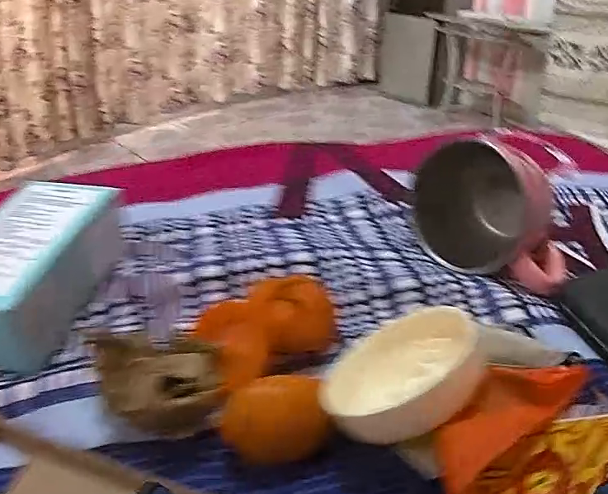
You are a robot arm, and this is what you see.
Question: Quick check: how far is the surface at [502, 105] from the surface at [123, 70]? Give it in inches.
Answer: The distance is about 73.8 inches.

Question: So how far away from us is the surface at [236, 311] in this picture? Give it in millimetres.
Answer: The surface at [236, 311] sits about 227 millimetres away.

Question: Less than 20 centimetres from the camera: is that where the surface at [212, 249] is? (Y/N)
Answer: N

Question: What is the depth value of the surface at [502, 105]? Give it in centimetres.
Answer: Around 247.8 centimetres.

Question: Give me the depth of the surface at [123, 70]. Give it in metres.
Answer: That's 2.163 metres.

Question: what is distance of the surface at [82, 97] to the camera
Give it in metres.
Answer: Looks like 2.085 metres.

